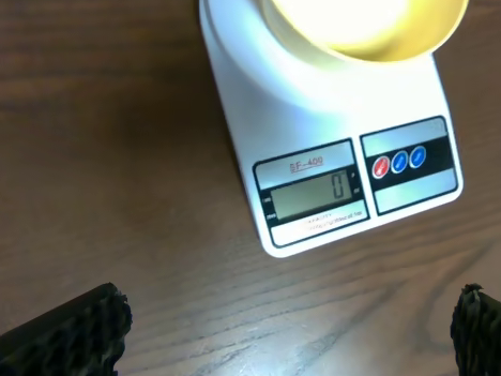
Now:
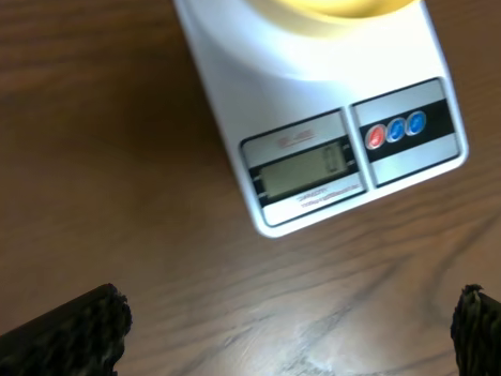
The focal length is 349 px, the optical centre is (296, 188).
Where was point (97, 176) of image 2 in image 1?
[109, 187]
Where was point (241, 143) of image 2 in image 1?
[254, 165]
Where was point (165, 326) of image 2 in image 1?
[165, 340]
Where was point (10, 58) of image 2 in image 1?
[32, 66]
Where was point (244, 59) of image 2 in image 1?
[264, 86]
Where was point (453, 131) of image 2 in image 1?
[452, 166]
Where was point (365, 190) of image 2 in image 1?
[368, 217]
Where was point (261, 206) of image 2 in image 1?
[270, 226]
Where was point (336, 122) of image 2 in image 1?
[345, 151]
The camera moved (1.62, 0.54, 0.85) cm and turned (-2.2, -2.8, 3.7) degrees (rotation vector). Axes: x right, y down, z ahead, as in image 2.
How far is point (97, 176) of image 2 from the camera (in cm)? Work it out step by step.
Match in image 1: (109, 187)
Lens distortion: small
With the camera's turn undone = (109, 187) rotated by (2.2, 2.8, -3.7) degrees = (130, 185)
Disparity in x = 130 - 97 = 33 px
Pixels from centre = 130 - 296 = -166 px
Depth = (focal length * move right - pixels from centre * move ahead) / disparity = (349 * 1.62 - (-166) * 0.85) / 33 = (565.38 - (-141.1)) / 33 = 706.48 / 33 = 21.4 cm
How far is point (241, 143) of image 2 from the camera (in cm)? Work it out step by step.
Match in image 1: (254, 165)
Lens distortion: small
With the camera's turn undone = (254, 165) rotated by (2.2, 2.8, -3.7) degrees = (269, 154)
Disparity in x = 269 - 241 = 28 px
Pixels from centre = 269 - 296 = -27 px
Depth = (focal length * move right - pixels from centre * move ahead) / disparity = (349 * 1.62 - (-27) * 0.85) / 28 = (565.38 - (-22.95)) / 28 = 588.33 / 28 = 21.0 cm
